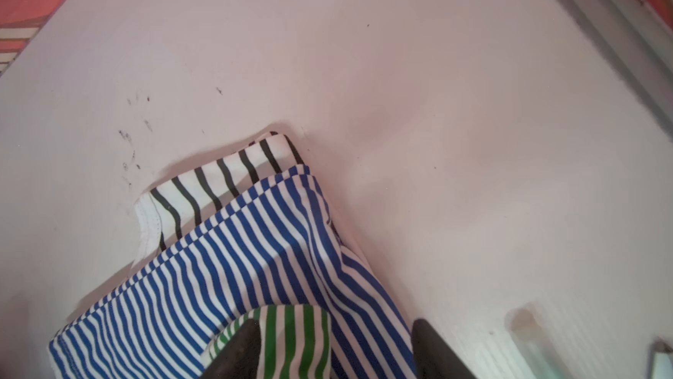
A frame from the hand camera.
Question: tell me up or down in the wrist image to point at the green-and-white striped garment at pixel (293, 370)
Format: JSON
Answer: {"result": "down"}

Question: hand lined up w/ the blue-striped garment at pixel (266, 253) to within 0.03m? Format: JSON
Answer: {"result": false}

Question: For the next grasp on the green-and-white striped garment at pixel (293, 370), shift left or shift right? Format: JSON
Answer: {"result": "left"}

Question: how far do I still have to push forward to be even with the blue-striped garment at pixel (266, 253)
Measure in metres. No need to be exact. Format: JSON
Answer: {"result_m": 0.07}

Question: Estimate how far from the lens the green-and-white striped garment at pixel (293, 370) is. Measure in metres. No need to be exact. Format: JSON
Answer: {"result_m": 0.13}

